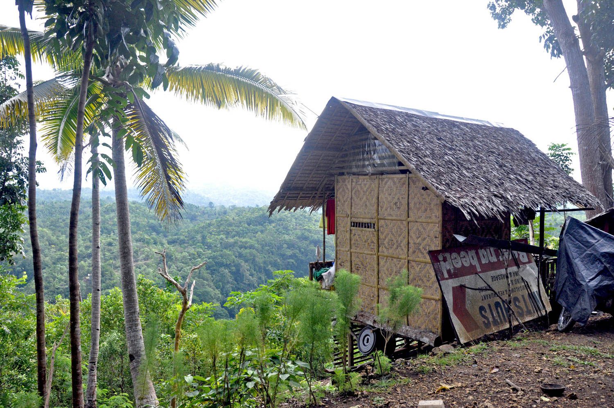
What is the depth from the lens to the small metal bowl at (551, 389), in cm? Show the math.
Opposite edges: (540, 388), (565, 390)
True span parallel to the image plane ≈ 24.0 cm
Span in pixels = √((565 - 540)² + (390 - 388)²) = 25 px
Focal length ≈ 400 px
Depth = focal length · true span / span in pixels = 400 · 24.0 / 25 = 384.0 cm
